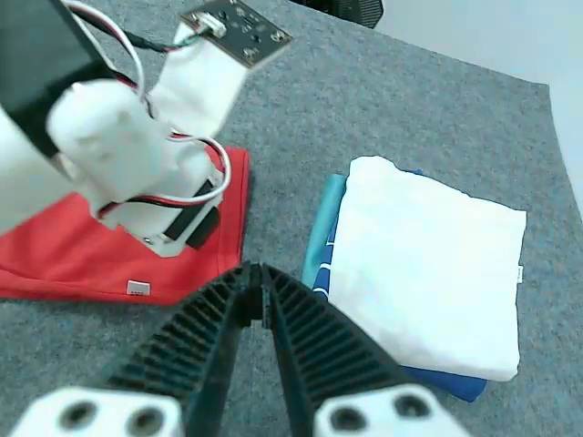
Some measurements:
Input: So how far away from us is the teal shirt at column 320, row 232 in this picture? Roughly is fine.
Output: 37 cm
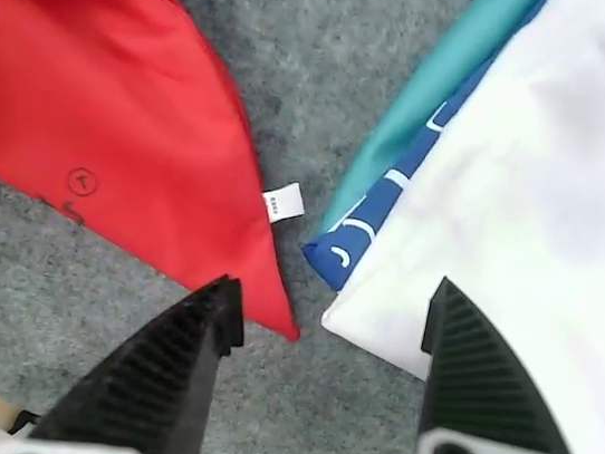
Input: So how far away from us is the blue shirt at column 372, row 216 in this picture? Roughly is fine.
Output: 20 cm
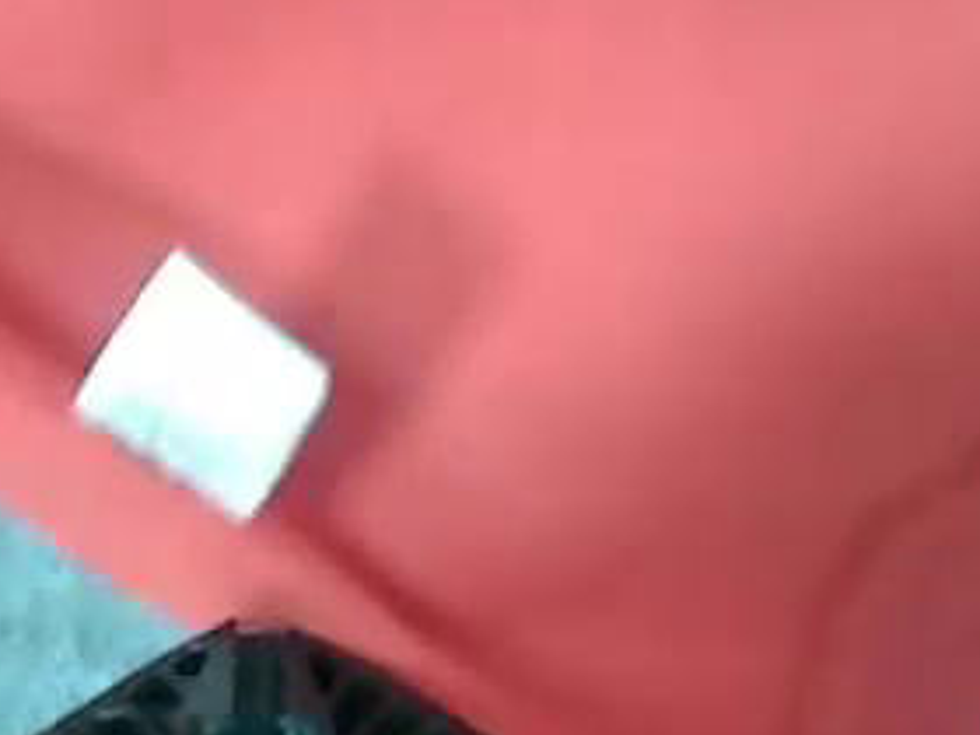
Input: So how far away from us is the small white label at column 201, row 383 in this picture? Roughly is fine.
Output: 14 cm
